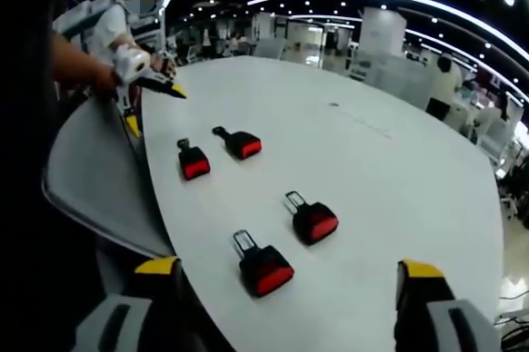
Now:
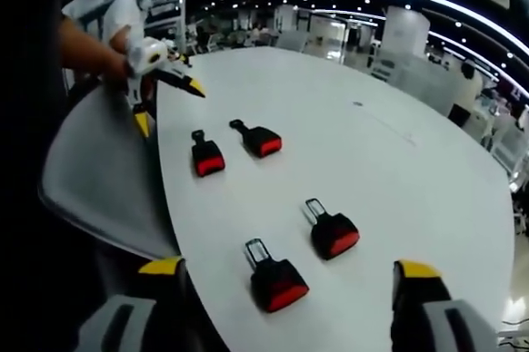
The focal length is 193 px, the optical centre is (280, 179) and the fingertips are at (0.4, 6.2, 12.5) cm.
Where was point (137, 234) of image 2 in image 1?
[134, 232]
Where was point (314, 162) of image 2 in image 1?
[293, 160]
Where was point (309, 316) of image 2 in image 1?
[296, 298]
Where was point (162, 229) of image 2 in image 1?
[156, 229]
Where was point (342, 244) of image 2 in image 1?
[322, 230]
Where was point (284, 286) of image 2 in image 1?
[271, 269]
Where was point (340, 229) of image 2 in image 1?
[319, 217]
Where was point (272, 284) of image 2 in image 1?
[259, 269]
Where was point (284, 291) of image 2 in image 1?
[271, 274]
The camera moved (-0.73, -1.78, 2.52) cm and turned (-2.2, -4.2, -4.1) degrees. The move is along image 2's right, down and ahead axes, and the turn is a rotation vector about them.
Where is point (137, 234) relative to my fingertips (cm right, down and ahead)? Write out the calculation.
In image 1: (134, 232)
Lens distortion: too large to triangulate
Estimated depth ≈ 16.8 cm
Right of the camera ≈ -16.1 cm
Down from the camera ≈ 6.3 cm
From the fingertips = (right, down, depth) - fingertips = (-16.1, 6.3, 16.8) - (0.4, 6.2, 12.5) = (-16.5, 0.1, 4.3) cm
Between the fingers? no
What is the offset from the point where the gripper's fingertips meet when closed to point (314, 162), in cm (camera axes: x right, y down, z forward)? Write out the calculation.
In image 1: (293, 160)
Lens distortion: small
Without the rotation = (293, 160) rotated by (2.2, 4.2, 4.1) degrees = (309, 154)
Shift in y = 154 - 162 = -8 px, too small to triangulate
Estimated depth ≈ 34.8 cm
Right of the camera ≈ 6.3 cm
Down from the camera ≈ -3.0 cm
From the fingertips = (right, down, depth) - fingertips = (6.3, -3.0, 34.8) - (0.4, 6.2, 12.5) = (5.9, -9.2, 22.3) cm
Between the fingers? no
